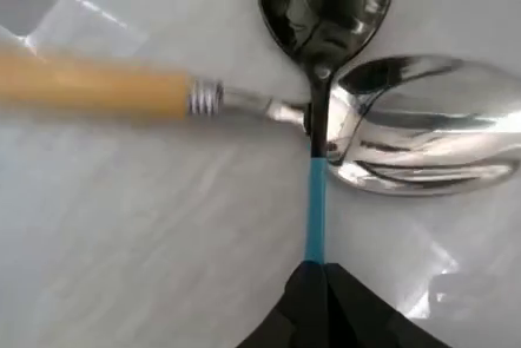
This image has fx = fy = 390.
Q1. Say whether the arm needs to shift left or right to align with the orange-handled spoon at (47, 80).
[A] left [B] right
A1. A

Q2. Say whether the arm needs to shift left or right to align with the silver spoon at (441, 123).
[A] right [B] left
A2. A

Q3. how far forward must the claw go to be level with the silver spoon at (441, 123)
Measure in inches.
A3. 0.6 in.

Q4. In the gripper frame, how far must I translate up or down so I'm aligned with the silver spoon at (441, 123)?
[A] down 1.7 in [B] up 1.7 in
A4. B

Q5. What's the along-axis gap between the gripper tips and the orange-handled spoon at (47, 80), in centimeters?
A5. 2.0 cm.

